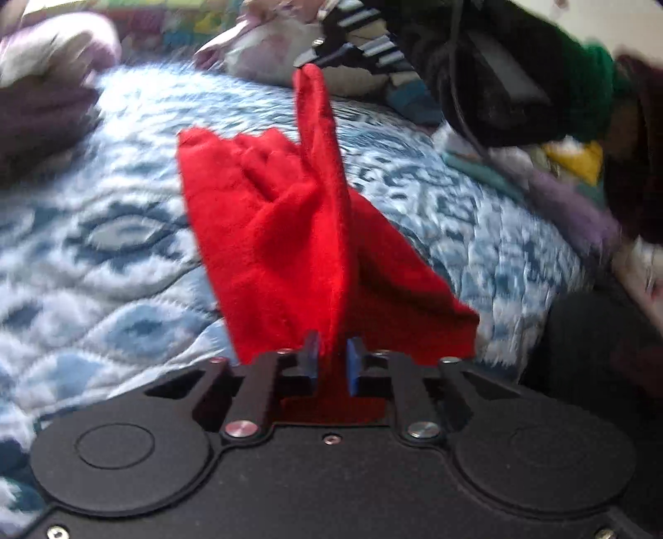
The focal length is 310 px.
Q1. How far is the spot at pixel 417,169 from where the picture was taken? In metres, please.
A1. Maybe 0.505 metres.

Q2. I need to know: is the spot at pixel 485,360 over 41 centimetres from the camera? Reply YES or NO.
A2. NO

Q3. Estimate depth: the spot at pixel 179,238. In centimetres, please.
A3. I'd say 21.5 centimetres.

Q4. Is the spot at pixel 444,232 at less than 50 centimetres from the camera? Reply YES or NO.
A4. YES

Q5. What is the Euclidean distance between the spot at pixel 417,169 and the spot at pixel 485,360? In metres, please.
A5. About 0.380 metres, straight-line.

